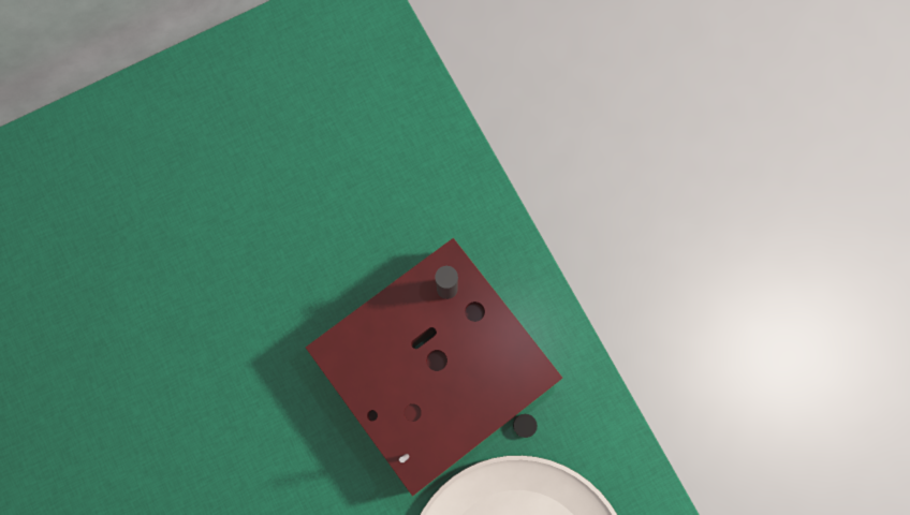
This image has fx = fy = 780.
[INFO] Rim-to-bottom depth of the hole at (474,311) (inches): 0.7 inches
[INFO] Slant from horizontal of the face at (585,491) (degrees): 29 deg
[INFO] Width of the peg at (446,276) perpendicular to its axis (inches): 0.8 inches
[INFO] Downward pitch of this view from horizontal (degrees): 78 deg
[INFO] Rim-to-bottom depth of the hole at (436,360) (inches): 0.7 inches
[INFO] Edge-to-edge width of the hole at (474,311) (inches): 0.8 inches
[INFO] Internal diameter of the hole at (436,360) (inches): 0.8 inches
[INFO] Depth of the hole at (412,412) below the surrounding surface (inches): 0.2 inches
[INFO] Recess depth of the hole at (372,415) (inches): 0.8 inches
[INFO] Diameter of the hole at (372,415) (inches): 0.4 inches
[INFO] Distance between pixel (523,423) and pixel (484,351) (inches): 3.7 inches
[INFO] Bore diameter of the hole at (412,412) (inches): 0.7 inches
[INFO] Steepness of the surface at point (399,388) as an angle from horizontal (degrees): 0 deg
